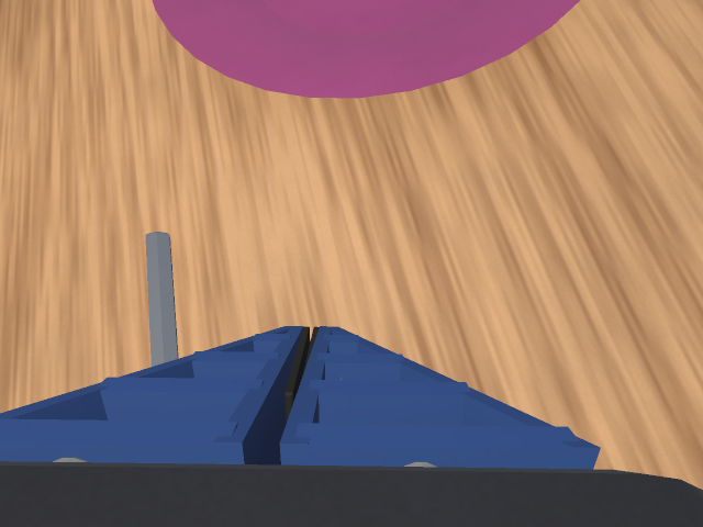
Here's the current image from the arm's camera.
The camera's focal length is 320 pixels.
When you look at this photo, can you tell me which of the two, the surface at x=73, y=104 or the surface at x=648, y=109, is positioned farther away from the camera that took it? surface at x=73, y=104
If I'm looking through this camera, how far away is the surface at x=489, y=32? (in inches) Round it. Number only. 5
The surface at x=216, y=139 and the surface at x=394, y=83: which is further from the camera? surface at x=216, y=139
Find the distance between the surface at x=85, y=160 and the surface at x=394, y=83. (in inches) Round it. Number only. 6
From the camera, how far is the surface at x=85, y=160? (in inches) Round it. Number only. 6
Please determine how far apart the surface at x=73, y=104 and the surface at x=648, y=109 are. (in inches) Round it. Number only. 10
